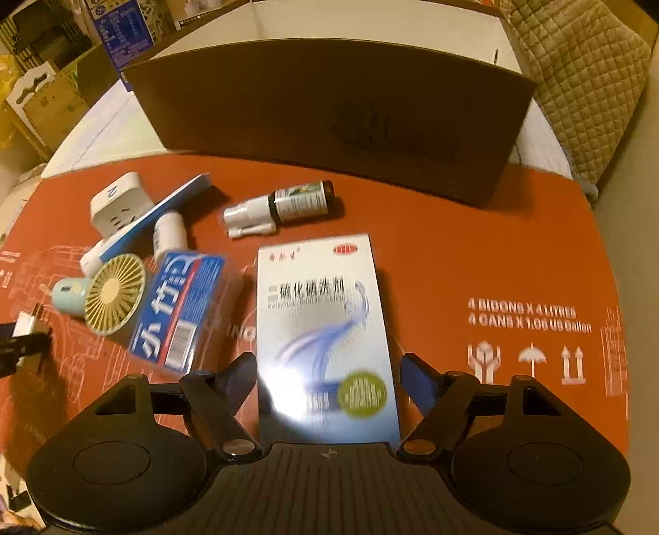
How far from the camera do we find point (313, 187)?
0.211 m

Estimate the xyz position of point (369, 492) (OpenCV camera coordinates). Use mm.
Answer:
(7, 36, 45)

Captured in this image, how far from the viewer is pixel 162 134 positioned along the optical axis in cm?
26.8

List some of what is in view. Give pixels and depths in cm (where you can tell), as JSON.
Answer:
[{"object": "blue-and-white medicine box", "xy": [323, 329], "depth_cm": 13.1}, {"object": "spray bottle", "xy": [284, 206], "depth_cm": 21.2}, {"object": "clear blue-labelled case", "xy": [181, 309]}, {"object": "tube", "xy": [153, 216], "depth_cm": 21.2}, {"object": "fan", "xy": [113, 294], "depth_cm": 17.4}, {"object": "white plug", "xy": [118, 202], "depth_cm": 20.8}]

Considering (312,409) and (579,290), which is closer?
(312,409)

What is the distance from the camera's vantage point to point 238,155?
0.274 metres

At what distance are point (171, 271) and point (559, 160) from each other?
1.222 feet

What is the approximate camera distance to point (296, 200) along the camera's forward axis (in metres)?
0.210

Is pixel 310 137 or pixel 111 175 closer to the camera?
pixel 310 137

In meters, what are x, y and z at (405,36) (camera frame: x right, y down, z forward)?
(0.097, -0.316, 0.288)

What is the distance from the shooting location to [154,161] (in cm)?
29.3

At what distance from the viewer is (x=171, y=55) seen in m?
0.169

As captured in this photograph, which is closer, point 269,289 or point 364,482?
point 364,482

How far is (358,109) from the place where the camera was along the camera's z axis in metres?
0.181

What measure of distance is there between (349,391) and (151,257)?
205mm

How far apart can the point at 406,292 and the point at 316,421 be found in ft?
0.356

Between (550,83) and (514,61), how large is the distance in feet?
1.533

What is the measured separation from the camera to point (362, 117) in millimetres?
186
